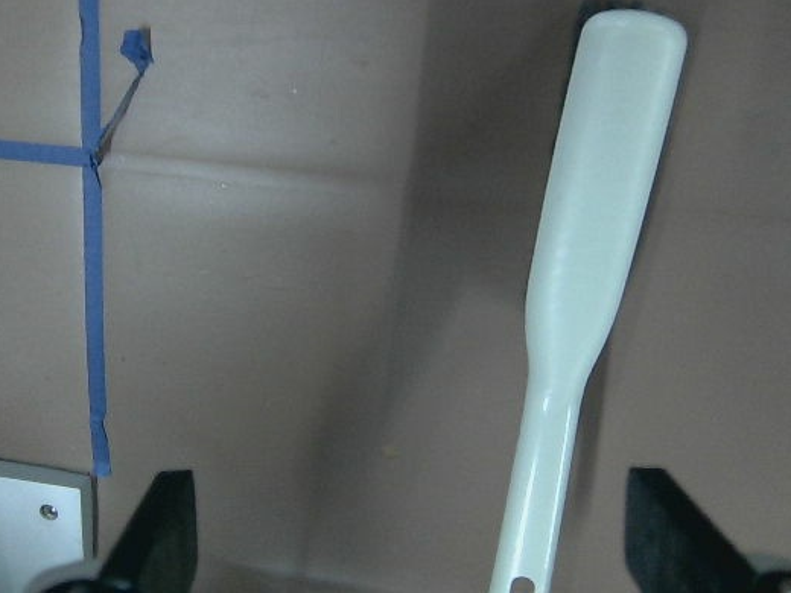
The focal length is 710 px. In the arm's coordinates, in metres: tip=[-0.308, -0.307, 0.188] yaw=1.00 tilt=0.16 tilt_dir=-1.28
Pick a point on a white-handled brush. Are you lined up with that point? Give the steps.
White-handled brush: at (628, 57)
Going straight down, the gripper lands at: (431, 252)
Error right in the picture ~ 0.073 m
Error up in the picture ~ 0.092 m
Picture right, in the arm's axes = (cos(yaw), sin(yaw)) = (cos(1.00), sin(1.00)) = (0.540, 0.841)
Picture up, in the arm's axes = (-sin(yaw), cos(yaw)) = (-0.841, 0.540)
Move = error right * picture right + error up * picture up = 0.073 * (0.540, 0.841) + 0.092 * (-0.841, 0.540) = (-0.038, 0.111) m
Target = tip + move = (-0.308, -0.307) + (-0.038, 0.111) = (-0.346, -0.196) m
Length of the move = sqrt((-0.038)**2 + 0.111**2) = 0.117 m
Lined up (within 0.02 m)? 0.117 >= 0.02, so no
